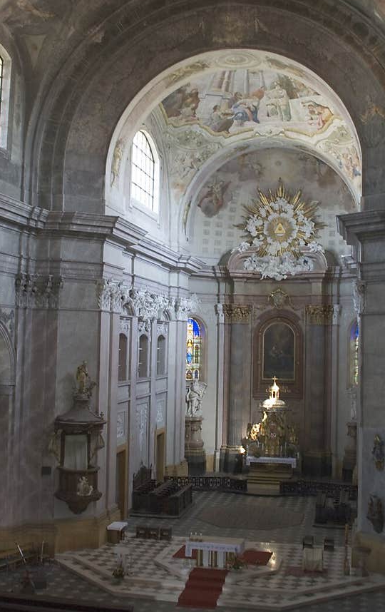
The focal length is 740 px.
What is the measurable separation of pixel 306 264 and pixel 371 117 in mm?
12847

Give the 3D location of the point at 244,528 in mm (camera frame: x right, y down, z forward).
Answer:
(1543, 6604, 22376)

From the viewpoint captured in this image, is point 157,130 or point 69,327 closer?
point 69,327

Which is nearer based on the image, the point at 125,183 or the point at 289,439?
the point at 125,183

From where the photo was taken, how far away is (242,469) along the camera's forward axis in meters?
30.4

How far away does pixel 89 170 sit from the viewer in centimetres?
1977

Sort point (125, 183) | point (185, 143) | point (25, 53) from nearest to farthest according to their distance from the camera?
point (25, 53) < point (125, 183) < point (185, 143)

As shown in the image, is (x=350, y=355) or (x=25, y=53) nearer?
(x=25, y=53)

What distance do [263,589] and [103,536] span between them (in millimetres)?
4864

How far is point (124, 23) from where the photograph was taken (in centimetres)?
1892

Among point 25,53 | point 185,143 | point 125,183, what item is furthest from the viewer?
point 185,143

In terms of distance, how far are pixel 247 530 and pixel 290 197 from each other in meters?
14.8

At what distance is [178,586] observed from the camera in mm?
16821

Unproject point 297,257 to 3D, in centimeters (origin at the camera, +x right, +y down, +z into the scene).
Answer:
(438, -204, 3086)

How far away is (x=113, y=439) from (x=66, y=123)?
8.53 m

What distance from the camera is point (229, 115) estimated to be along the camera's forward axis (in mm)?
26143

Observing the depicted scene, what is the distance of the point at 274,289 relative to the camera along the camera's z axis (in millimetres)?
31740

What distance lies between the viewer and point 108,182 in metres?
20.2

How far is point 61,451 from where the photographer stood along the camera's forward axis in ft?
61.2

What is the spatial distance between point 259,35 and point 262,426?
621 inches

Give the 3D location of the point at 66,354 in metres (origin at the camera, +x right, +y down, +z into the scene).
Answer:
(-3.20, 1.24, 19.06)

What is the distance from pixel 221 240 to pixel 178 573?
56.3ft

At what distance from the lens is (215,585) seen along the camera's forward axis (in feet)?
55.2
